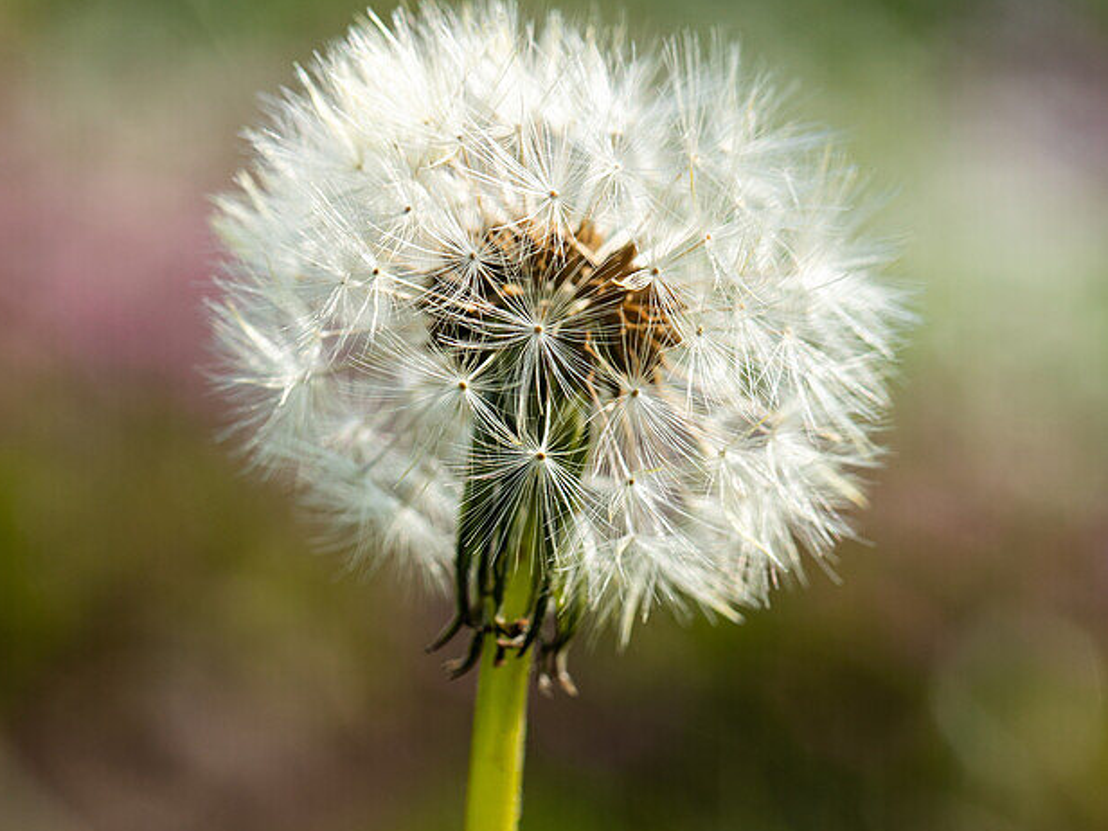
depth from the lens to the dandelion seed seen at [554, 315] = 15.5 centimeters
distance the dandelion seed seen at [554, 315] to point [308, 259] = 2.0 centimeters
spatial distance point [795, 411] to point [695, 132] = 2.1 centimeters
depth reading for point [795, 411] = 17.2 centimeters
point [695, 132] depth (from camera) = 17.8 centimeters
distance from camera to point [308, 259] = 16.7 centimeters
